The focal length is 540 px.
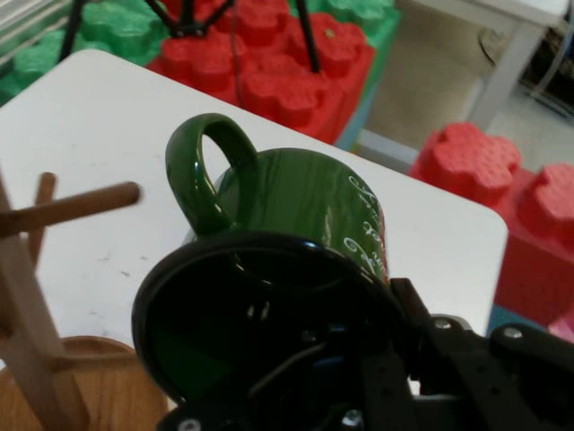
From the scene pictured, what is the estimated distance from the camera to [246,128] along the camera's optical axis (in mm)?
682

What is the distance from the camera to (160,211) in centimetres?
58.7

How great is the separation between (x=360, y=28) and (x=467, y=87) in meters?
0.885

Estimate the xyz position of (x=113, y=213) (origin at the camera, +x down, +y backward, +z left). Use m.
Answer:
(-0.002, -0.578, 0.185)

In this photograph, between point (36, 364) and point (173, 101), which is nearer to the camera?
point (36, 364)

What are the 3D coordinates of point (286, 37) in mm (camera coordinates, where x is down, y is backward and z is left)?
(-307, -940, 2)

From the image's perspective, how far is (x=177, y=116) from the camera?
26.99 inches

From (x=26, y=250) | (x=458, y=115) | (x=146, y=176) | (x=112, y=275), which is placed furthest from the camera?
(x=458, y=115)

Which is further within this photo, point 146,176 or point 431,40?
point 431,40

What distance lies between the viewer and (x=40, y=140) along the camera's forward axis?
0.627m

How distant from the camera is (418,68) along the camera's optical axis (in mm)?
1756

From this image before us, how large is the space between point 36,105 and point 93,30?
26.1 cm

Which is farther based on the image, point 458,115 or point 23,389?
point 458,115

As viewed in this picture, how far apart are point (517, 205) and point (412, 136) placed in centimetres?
76.8

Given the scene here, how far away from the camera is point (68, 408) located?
1.187ft

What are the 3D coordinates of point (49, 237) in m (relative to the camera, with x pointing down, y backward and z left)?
(0.023, -0.547, 0.238)

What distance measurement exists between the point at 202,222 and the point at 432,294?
46.0 cm

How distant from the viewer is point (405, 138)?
151.0 centimetres

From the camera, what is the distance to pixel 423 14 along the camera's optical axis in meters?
1.996

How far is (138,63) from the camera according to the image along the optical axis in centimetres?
89.3

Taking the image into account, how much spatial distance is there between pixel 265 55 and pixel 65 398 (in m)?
0.688

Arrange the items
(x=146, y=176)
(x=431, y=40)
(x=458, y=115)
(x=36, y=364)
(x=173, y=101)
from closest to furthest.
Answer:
(x=36, y=364), (x=146, y=176), (x=173, y=101), (x=458, y=115), (x=431, y=40)

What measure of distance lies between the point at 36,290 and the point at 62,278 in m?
0.266
